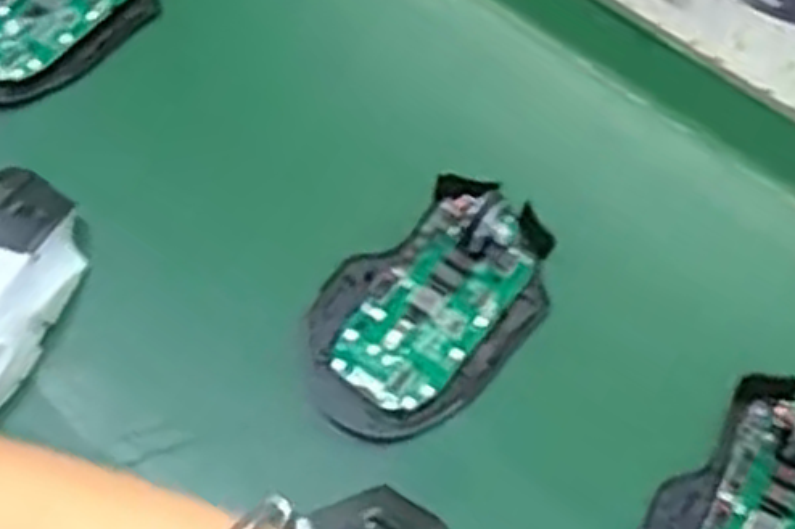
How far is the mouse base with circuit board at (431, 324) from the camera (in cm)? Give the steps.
Opposite edges: (320, 411), (536, 214)
Real size ~ 11.6 cm
Apparent size = sqrt((536 - 320)**2 + (411 - 214)**2) = 292 px
Focal length ~ 1160 px
Distance = focal length * real size / apparent size = 1160 * 11.6 / 292 = 46.1 cm
